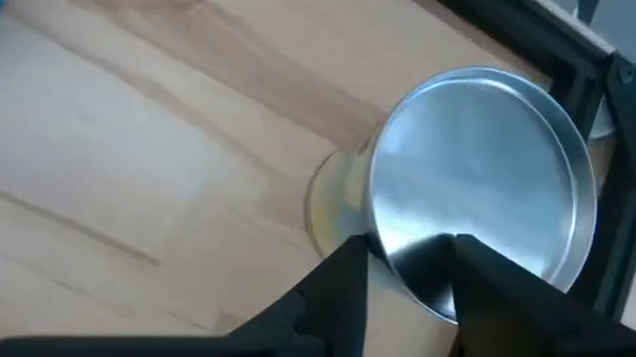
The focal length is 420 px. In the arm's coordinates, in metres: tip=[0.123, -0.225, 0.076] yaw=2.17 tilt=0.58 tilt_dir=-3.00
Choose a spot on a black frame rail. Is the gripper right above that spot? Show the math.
Black frame rail: pixel (624, 142)
Going straight down, the gripper lands at: (409, 256)
Gap right in the picture ~ 0.158 m
Gap up in the picture ~ 0.061 m
Picture right, in the arm's axes = (cos(yaw), sin(yaw)) = (cos(2.17), sin(2.17)) = (-0.564, 0.826)
Picture up, in the arm's axes = (-sin(yaw), cos(yaw)) = (-0.826, -0.564)
Move = gap right * picture right + gap up * picture up = 0.158 * (-0.564, 0.826) + 0.061 * (-0.826, -0.564) = (-0.139, 0.096) m
New position = tip + move = (0.123, -0.225) + (-0.139, 0.096) = (-0.016, -0.129) m
Distance to move = sqrt((-0.139)**2 + 0.096**2) = 0.169 m
Lined up (within 0.02 m)? 0.169 >= 0.02, so no
